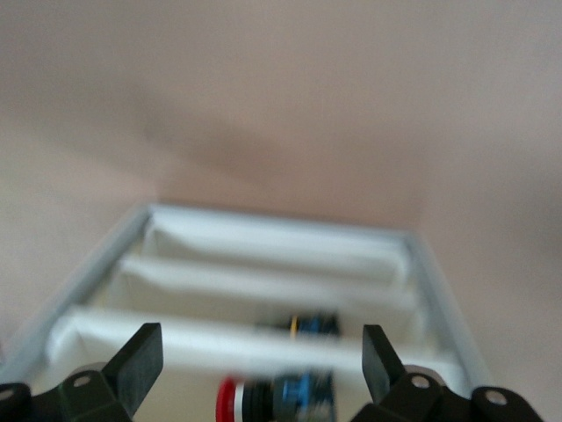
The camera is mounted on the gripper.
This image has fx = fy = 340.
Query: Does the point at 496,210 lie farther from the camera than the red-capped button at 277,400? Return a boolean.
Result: True
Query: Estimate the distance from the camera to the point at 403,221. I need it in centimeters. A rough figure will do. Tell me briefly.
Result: 33 centimeters, roughly.
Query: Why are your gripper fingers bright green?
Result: They aren't green; my gripper fingers are black.
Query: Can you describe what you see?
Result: I see a blurry pale tray split into long compartments on a light pinkish-beige surface, with two dark components inside it and my black gripper fingers at the bottom of the view.
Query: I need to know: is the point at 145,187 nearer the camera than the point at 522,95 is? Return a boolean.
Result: False
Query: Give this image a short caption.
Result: Gripper over a divided tray of parts
